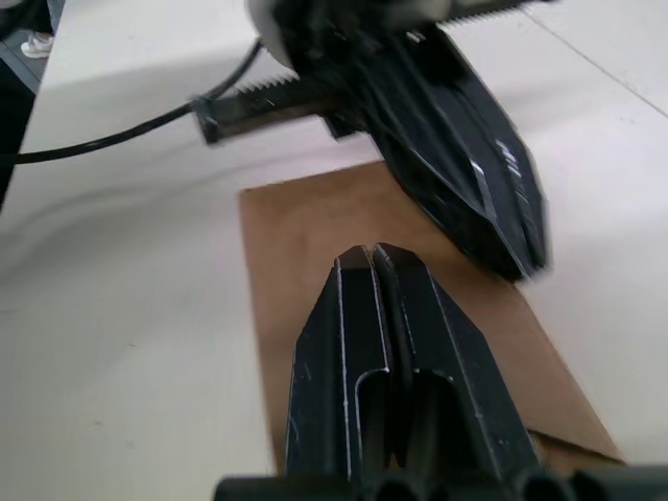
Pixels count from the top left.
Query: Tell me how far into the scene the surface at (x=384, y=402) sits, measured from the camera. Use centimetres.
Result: 6.1 centimetres
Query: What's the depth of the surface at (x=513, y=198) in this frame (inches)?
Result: 3.7 inches
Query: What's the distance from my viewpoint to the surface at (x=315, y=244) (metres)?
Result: 0.118 metres
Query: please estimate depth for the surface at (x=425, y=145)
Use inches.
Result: 3.9 inches
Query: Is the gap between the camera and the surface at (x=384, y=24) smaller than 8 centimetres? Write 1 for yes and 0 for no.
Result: 0
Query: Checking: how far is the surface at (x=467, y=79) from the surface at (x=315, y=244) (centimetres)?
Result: 6.0 centimetres
